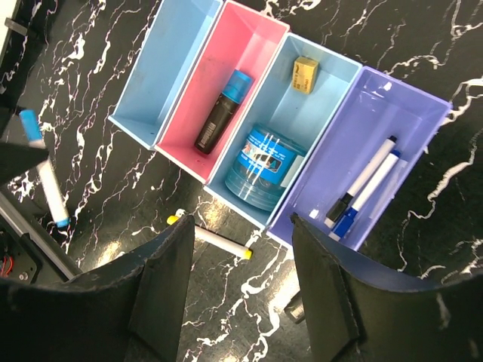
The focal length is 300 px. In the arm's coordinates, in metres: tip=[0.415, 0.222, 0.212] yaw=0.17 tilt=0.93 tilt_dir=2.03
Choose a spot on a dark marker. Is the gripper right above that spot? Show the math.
Dark marker: pixel (222, 113)
Spot straight below the gripper: (305, 202)
Gap right in the image ~ -0.094 m
Gap up in the image ~ 0.103 m
Image right, in the arm's axes = (cos(yaw), sin(yaw)) = (cos(0.17), sin(0.17)) = (0.986, 0.169)
Image up, in the arm's axes = (-sin(yaw), cos(yaw)) = (-0.169, 0.986)
Move = gap right * image right + gap up * image up = -0.094 * (0.986, 0.169) + 0.103 * (-0.169, 0.986) = (-0.110, 0.086) m
New position = tip + move = (0.415, 0.222) + (-0.110, 0.086) = (0.305, 0.308) m
Distance to move = sqrt((-0.110)**2 + 0.086**2) = 0.140 m
Lined up (within 0.02 m)? 0.140 >= 0.02, so no
